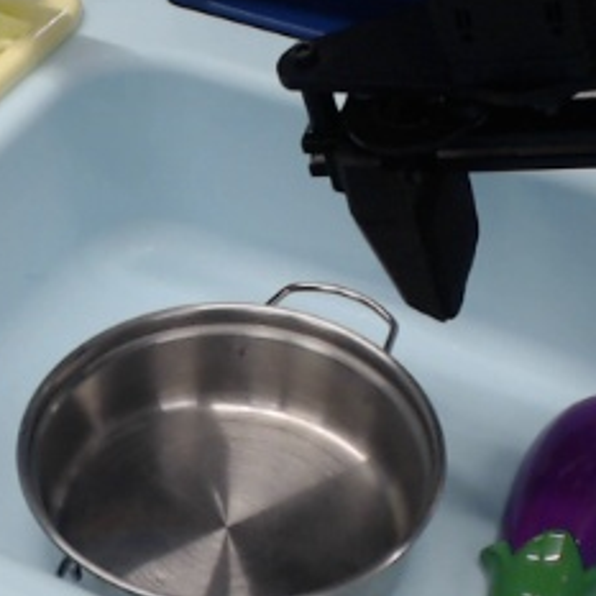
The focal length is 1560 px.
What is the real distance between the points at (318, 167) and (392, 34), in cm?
3.4
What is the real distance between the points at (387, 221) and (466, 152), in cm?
2.2
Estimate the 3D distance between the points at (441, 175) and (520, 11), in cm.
6.4
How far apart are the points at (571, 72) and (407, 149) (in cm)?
4.1
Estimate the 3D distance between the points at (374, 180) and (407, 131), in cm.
1.2
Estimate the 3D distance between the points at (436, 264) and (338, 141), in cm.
3.5
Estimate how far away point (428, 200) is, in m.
0.327
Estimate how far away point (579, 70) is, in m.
0.282
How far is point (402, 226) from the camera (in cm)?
32.6
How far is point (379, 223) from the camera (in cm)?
32.7
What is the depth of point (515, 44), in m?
0.282
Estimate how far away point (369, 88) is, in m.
0.306
